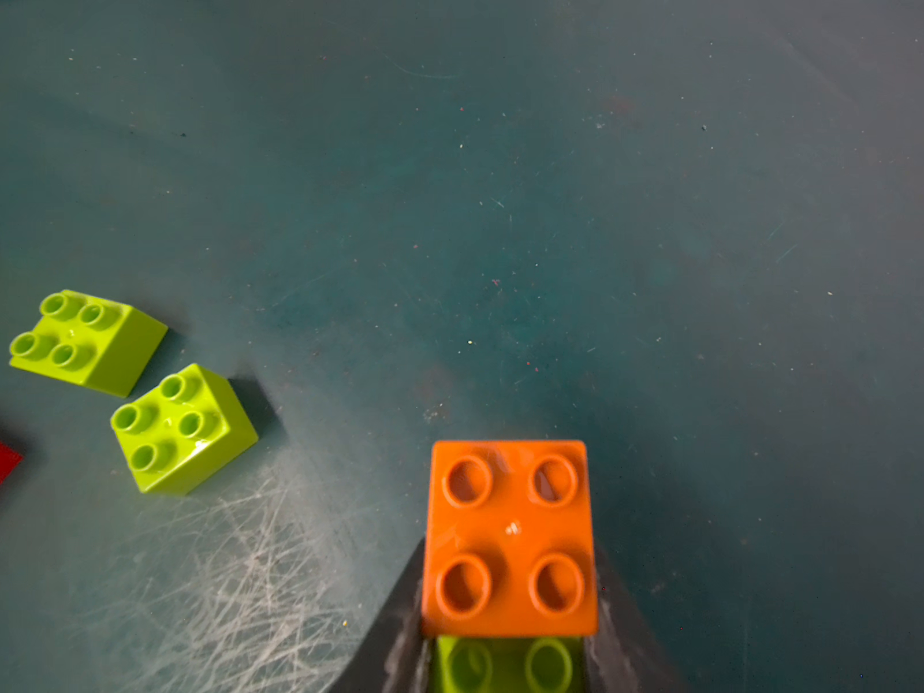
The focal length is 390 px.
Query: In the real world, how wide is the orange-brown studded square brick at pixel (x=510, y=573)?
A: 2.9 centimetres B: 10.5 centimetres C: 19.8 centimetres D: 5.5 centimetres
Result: A
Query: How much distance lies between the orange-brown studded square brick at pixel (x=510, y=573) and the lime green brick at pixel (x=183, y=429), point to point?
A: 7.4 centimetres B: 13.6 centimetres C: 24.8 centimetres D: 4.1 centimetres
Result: B
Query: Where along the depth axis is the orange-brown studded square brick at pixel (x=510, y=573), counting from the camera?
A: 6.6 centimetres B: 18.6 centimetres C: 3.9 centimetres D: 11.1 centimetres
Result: A
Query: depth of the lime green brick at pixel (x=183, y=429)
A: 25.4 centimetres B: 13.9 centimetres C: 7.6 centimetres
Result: B
